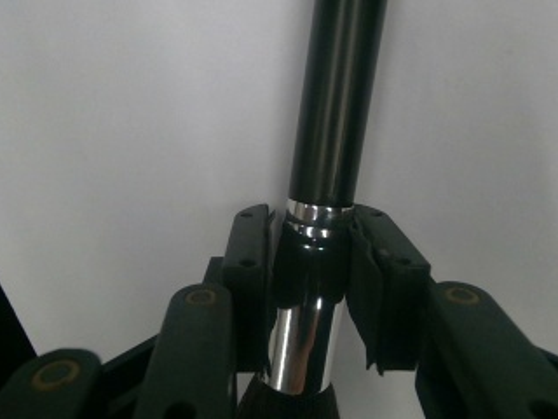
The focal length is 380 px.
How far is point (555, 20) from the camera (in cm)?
8.9
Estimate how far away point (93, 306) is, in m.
0.114
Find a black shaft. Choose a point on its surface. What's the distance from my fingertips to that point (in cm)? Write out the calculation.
Where the fingertips would meet: at (304, 238), depth ≈ 11.2 cm
Black shaft: at (347, 20), depth ≈ 7.2 cm
Forward = object depth - fingertip depth = 7.2 - 11.2 = -4.0 cm
Right of the fingertips ≈ 0.5 cm
Down from the fingertips ≈ -4.5 cm
Straight-line distance = √(forward² + right² + down²) = √((-4.0)² + 0.5² + (-4.5)²) = 6.0 cm
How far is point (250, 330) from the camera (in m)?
0.072
